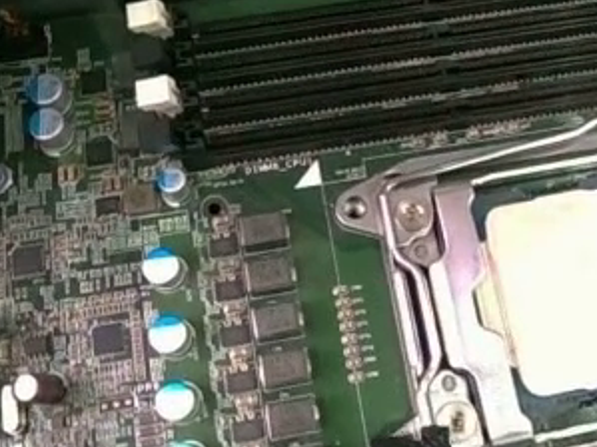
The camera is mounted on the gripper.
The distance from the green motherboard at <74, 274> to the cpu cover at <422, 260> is 7.8 cm.
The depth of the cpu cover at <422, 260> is 17.9 cm.
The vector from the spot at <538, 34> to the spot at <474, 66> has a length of 2.0 cm.
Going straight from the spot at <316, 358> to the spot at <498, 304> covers 4.2 cm.
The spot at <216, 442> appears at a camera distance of 17.4 cm.
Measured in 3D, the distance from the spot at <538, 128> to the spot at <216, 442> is 10.4 cm.
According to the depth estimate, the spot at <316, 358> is 17.8 cm from the camera.
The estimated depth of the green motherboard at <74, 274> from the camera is 18.5 cm.
